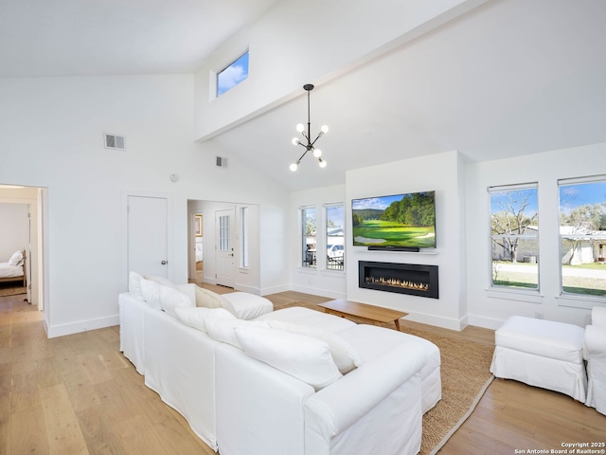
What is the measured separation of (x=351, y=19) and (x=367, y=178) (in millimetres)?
2688

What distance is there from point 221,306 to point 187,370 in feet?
2.00

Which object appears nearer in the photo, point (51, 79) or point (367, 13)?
point (367, 13)

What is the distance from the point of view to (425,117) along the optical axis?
382 cm

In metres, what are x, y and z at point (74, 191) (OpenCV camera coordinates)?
(-3.25, -0.51, 4.30)

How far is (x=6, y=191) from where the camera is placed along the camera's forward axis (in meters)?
5.54

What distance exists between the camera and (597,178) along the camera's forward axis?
368 centimetres

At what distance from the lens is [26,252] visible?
6422 millimetres

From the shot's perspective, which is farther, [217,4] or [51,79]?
[51,79]

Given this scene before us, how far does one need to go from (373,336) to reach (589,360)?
65.5 inches

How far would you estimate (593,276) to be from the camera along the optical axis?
147 inches

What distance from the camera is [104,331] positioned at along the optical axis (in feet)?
14.3

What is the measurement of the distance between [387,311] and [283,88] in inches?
123

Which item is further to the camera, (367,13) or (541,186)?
(541,186)

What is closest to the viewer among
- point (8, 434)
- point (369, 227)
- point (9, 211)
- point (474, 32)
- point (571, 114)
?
point (8, 434)

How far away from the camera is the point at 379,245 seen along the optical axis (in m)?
5.05

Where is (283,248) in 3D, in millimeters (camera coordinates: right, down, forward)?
(-457, 502, 7129)

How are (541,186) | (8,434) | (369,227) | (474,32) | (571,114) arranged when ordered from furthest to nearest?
1. (369,227)
2. (541,186)
3. (571,114)
4. (474,32)
5. (8,434)

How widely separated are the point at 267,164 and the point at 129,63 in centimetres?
280

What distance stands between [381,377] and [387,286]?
368cm

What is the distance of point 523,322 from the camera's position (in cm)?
306

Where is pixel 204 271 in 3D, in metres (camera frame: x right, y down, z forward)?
(-2.85, 1.27, 8.70)

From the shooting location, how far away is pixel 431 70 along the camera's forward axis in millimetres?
3191
